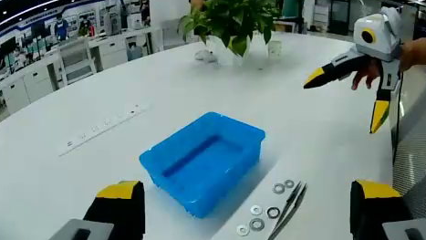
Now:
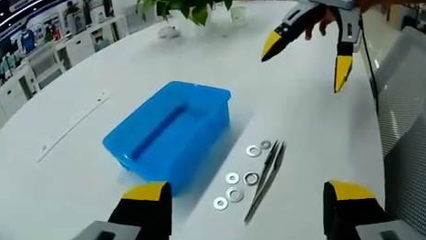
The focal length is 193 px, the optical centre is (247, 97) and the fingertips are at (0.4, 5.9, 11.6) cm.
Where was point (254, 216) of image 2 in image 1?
out of view
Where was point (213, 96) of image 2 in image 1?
[249, 134]
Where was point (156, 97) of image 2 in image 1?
[194, 124]
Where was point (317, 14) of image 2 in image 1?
[362, 62]
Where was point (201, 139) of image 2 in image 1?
[233, 172]
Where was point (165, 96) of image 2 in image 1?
[202, 125]
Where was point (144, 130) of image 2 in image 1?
[179, 153]
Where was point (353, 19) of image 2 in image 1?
[393, 70]
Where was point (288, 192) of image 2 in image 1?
[304, 227]
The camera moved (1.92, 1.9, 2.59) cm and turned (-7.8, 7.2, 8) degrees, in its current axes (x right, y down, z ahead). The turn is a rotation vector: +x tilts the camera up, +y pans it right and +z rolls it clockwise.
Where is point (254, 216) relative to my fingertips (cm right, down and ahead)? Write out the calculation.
Match in image 1: out of view, so can't triangulate
Estimated depth ≈ 17.7 cm
Right of the camera ≈ 0.7 cm
Down from the camera ≈ 12.7 cm
From the fingertips = (right, down, depth) − fingertips = (0.7, 12.7, 17.7) − (0.4, 5.9, 11.6) = (0.3, 6.8, 6.1) cm
Between the fingers? no
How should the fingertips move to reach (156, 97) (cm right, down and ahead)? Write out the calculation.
Match in image 1: (194, 124)
Lens distortion: too large to triangulate
Estimated depth ≈ 28.7 cm
Right of the camera ≈ -14.6 cm
Down from the camera ≈ 0.0 cm
From the fingertips = (right, down, depth) − fingertips = (-14.6, 0.0, 28.7) − (0.4, 5.9, 11.6) = (-15.0, -5.9, 17.1) cm
Between the fingers? no
